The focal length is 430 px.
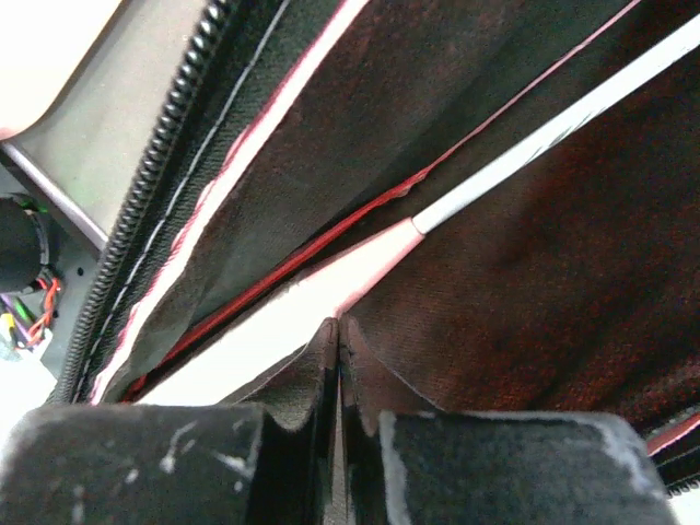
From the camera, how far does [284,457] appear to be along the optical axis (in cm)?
4.2

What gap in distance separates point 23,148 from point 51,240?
0.067 m

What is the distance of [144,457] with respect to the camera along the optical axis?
0.105 ft

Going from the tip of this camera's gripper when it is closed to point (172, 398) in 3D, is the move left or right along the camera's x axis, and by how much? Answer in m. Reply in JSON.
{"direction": "left", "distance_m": 0.059}

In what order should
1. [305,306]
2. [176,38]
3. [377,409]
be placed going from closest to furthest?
1. [377,409]
2. [305,306]
3. [176,38]

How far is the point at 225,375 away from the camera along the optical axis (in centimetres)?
15.0

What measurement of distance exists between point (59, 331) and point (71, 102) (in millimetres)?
157

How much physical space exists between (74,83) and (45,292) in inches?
5.62

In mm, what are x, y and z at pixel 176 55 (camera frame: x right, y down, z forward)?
(-100, -121, 244)

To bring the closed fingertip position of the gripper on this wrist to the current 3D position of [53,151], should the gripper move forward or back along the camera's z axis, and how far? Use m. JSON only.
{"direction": "forward", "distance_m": 0.134}

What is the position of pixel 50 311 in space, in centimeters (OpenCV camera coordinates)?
(-21.1, 3.2, 29.9)

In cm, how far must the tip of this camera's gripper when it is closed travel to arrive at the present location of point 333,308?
0.6

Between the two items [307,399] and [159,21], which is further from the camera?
[159,21]

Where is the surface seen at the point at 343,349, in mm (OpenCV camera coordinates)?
(-2, 22, 112)

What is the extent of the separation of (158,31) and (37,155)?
0.409 feet

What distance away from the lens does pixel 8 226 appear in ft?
0.876

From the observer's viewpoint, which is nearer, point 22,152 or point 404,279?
point 404,279

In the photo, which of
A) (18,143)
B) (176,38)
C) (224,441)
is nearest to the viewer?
(224,441)

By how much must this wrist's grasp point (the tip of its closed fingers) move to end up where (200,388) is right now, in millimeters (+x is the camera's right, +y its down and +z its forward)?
(-49, 23, 1)

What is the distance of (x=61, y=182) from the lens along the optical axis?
28.5 centimetres

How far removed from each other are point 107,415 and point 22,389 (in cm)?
38.0

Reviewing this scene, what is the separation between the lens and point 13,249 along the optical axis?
0.879 feet

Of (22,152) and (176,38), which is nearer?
(176,38)

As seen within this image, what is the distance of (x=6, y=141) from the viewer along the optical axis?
29.3 centimetres

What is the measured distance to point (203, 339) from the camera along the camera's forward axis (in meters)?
0.146

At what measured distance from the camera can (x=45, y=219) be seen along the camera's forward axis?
11.32 inches

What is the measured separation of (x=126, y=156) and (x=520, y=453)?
0.291m
